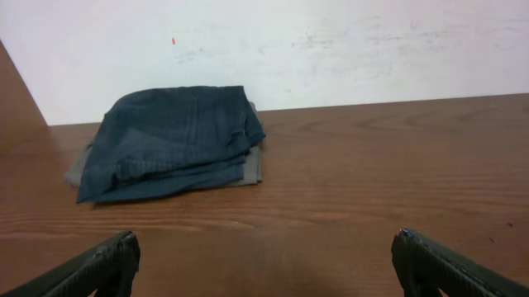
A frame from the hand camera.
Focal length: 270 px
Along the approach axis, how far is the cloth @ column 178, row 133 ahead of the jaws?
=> About 12.9 inches
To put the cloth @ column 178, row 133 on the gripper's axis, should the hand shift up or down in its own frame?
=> Down
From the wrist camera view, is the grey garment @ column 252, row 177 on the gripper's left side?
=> Yep
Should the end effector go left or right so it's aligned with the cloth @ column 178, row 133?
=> Left
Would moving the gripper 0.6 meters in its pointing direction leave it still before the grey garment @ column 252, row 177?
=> Nope
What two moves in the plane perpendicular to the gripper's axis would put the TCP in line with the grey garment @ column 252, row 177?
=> Left 0.8 inches, down 5.3 inches
